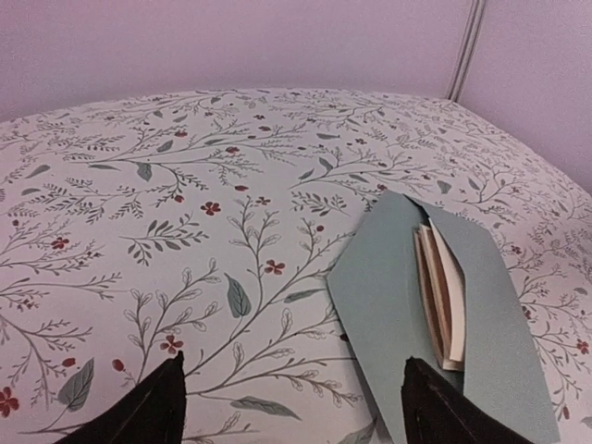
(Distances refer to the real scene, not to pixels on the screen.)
The straight-line distance between point (35, 264) and point (86, 265) is 0.045 m.
Measured in 3D, the distance from point (445, 236) to point (471, 343) is 0.098 m.
The straight-line distance between point (525, 14) and point (199, 276) is 0.911 m.
Along the camera's viewing axis, point (86, 265) is 0.186 m out.
